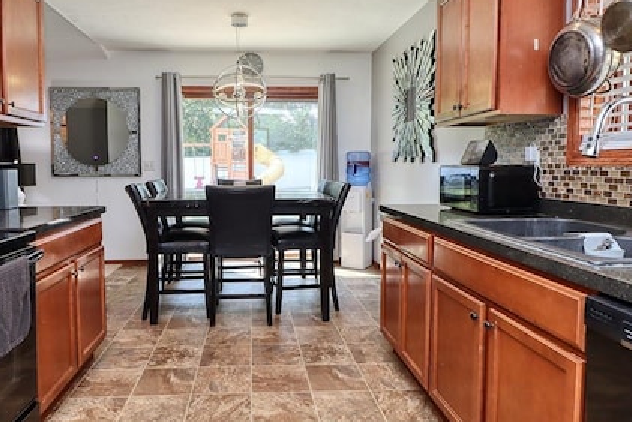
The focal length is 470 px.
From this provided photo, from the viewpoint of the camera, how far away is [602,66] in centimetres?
200

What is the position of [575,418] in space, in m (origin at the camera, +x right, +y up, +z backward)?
(0.62, -0.50, -1.22)

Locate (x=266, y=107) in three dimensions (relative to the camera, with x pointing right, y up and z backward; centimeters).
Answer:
(-59, 120, -546)

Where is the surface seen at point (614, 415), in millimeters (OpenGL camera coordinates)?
(641, -442, -1108)

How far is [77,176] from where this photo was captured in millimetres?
5089

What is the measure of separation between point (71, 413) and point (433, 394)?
63.6 inches

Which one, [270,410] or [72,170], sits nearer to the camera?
[270,410]

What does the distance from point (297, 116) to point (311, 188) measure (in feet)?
2.80

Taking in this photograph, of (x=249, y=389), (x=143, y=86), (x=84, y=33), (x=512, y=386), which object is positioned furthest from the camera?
(x=143, y=86)

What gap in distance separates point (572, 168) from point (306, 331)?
187cm

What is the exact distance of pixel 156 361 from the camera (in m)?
2.69

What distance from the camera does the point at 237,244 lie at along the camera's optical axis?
3.28 metres

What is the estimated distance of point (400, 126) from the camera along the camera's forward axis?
4.62 m

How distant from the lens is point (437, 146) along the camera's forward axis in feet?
12.5

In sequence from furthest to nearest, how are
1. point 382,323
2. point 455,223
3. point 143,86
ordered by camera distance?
point 143,86, point 382,323, point 455,223

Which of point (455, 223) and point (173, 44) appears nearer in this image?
point (455, 223)

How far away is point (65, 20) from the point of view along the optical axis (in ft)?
12.9

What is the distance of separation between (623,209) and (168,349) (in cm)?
244

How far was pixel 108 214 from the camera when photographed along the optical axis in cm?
516

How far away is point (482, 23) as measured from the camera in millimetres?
2369

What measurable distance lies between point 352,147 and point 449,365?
12.6 ft

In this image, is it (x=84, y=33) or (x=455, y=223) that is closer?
(x=455, y=223)

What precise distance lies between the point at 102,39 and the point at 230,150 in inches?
69.6
